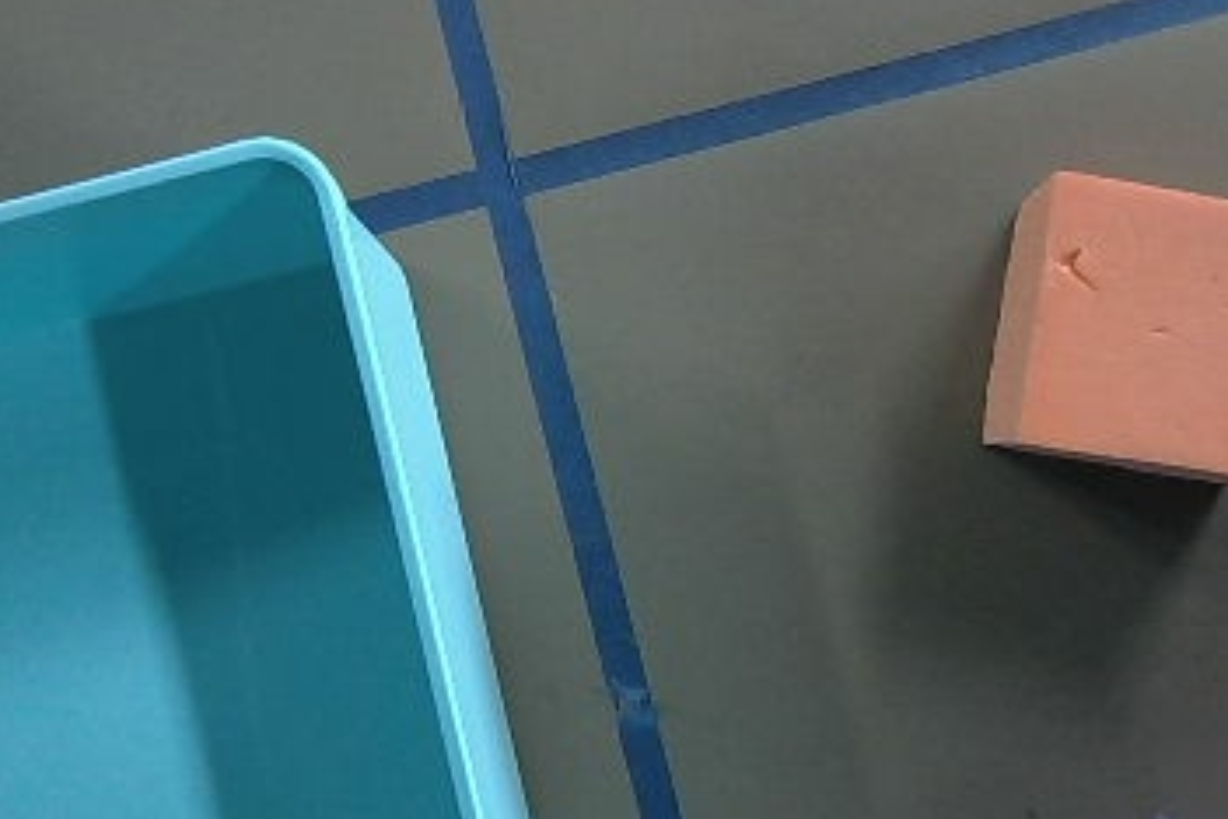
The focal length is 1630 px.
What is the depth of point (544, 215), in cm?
41.2
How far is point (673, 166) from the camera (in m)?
0.413
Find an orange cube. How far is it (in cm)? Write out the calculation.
Pixel: (1166, 309)
Edge pixels: (1140, 468), (1183, 195)
Size in the image = √((1183 - 1140)² + (468 - 195)²) = 276 px
Real size ≈ 6.0 cm
Depth = focal length × real size / size in the image = 1630 × 6.0 / 276 = 35.4 cm
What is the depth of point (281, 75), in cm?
41.4
